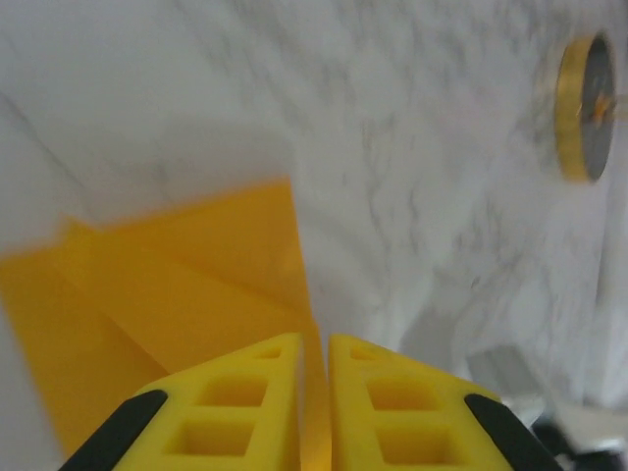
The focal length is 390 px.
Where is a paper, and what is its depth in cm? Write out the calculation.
Location: (177, 285)
Opposite edges: (28, 367), (310, 312)
Size in pixels = sqrt((310 - 28)^2 + (367 - 312)^2) = 287 px
True size ≈ 10.0 cm
Distance = focal length * true size / size in pixels = 390 * 10.0 / 287 = 13.6 cm
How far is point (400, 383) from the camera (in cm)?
6.9
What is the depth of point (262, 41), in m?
0.142
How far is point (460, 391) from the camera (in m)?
0.064
